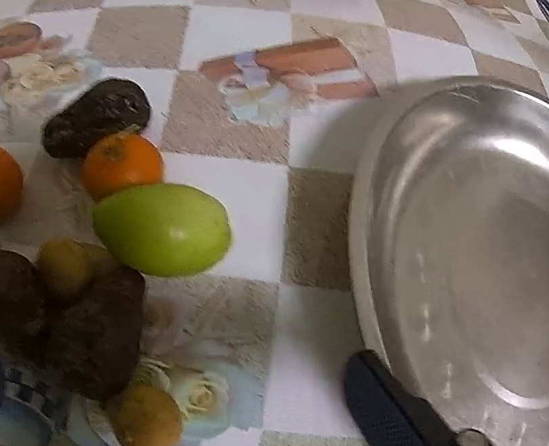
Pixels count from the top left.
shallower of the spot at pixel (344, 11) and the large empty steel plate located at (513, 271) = The large empty steel plate located at (513, 271)
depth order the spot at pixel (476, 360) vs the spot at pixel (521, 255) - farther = The spot at pixel (521, 255)
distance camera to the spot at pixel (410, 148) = 20.4 centimeters
